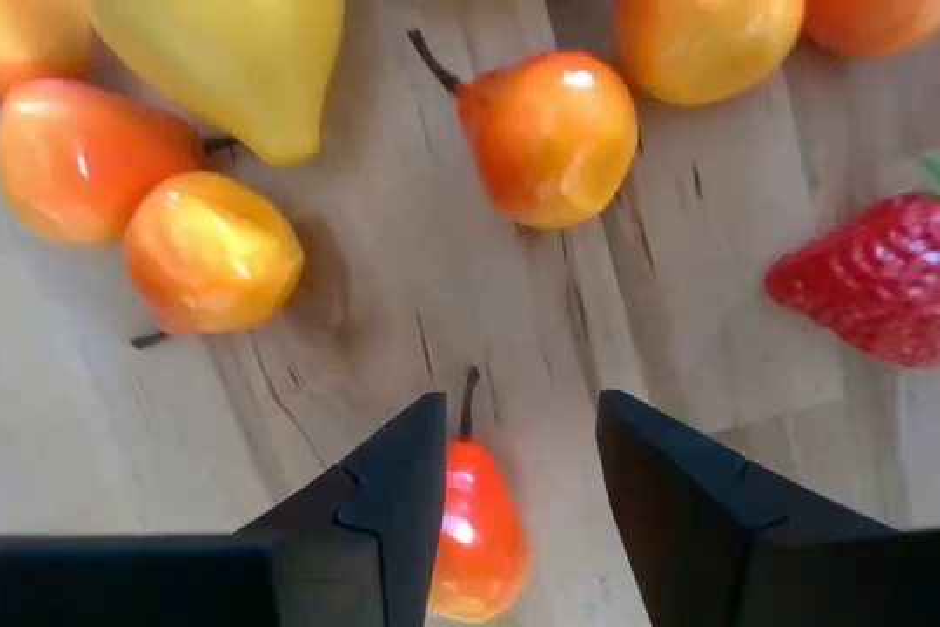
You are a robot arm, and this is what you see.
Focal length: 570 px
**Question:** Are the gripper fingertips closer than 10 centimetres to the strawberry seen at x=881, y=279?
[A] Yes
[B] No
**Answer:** A

